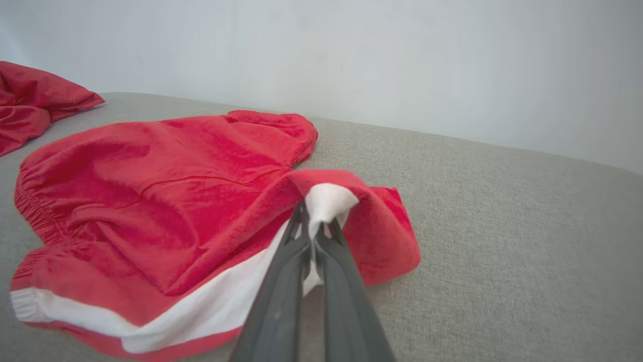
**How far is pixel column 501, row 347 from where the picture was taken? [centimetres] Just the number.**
14.1

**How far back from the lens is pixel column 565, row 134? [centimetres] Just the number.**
42.1

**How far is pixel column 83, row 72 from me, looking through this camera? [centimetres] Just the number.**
70.8

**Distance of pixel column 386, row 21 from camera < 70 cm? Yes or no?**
Yes.

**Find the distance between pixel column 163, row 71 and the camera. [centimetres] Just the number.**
61.4

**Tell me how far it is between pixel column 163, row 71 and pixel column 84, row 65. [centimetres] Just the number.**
31.1

